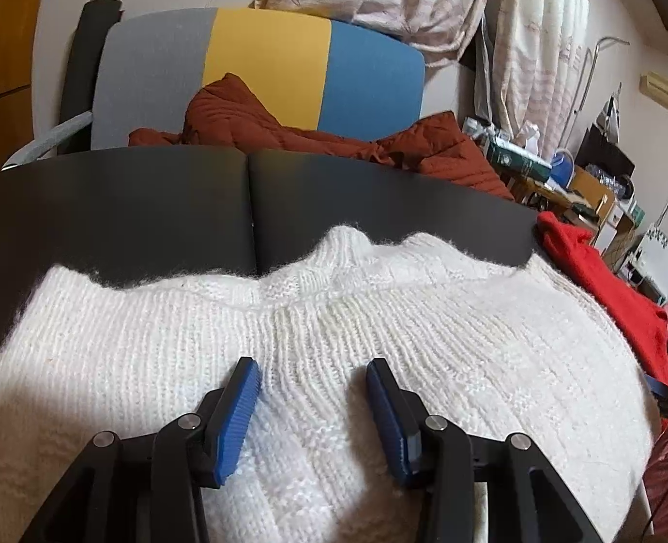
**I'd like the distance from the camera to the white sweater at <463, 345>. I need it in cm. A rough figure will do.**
15 cm

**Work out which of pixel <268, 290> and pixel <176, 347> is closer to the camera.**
pixel <176, 347>

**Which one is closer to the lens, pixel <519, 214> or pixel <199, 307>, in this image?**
pixel <199, 307>

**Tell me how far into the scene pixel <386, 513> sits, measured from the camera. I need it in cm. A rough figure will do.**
7 cm

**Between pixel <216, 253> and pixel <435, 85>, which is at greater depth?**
pixel <435, 85>

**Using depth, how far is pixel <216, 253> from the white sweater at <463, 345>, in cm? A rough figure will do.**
18 cm

